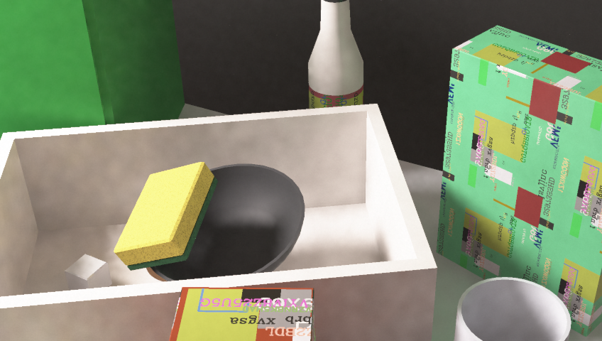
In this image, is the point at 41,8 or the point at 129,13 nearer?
the point at 41,8

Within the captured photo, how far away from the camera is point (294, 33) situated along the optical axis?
128.7cm

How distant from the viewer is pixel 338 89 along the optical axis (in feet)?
2.89

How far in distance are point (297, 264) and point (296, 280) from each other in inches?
7.65

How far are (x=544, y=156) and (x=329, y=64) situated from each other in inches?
10.55

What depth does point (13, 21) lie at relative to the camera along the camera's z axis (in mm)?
788

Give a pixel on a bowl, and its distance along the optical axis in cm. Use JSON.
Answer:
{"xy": [243, 225], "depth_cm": 80.5}

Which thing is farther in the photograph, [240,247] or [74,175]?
[74,175]

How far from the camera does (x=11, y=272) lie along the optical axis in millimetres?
774

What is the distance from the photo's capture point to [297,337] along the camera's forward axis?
537 millimetres

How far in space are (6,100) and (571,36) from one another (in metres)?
0.70

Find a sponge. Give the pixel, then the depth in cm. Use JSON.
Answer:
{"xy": [167, 217], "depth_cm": 71.7}

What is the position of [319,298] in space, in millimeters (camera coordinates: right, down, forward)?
(15, 100, 650)

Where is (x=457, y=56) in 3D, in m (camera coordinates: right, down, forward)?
(0.135, -0.098, 0.715)

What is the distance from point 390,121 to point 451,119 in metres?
0.53

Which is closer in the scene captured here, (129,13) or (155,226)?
(155,226)

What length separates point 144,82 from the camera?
3.068 feet

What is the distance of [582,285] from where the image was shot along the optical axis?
719 millimetres

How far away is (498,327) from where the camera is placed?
71.6 centimetres
